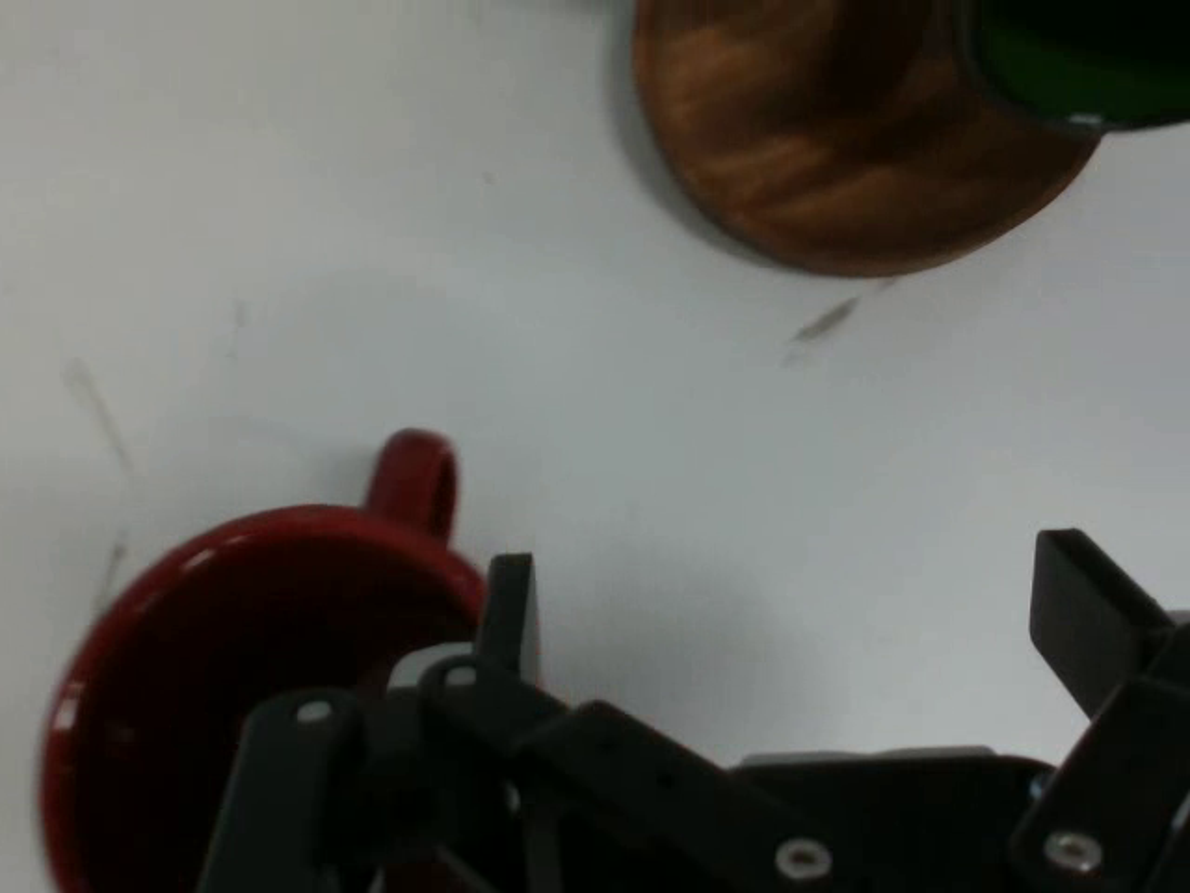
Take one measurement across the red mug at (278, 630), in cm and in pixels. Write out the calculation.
Real size ≈ 12.5 cm
Opposite edges: (44, 845), (457, 466)
Size in pixels = √((457 - 44)² + (845 - 466)²) = 561 px
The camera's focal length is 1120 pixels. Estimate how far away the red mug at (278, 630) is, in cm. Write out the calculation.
Depth = focal length × real size / size in pixels = 1120 × 12.5 / 561 = 25.0 cm
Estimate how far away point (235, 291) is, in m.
0.34
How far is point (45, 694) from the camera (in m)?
0.31
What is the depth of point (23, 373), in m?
0.33
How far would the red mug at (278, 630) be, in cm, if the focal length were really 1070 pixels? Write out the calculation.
Depth = focal length × real size / size in pixels = 1070 × 12.5 / 561 = 23.8 cm
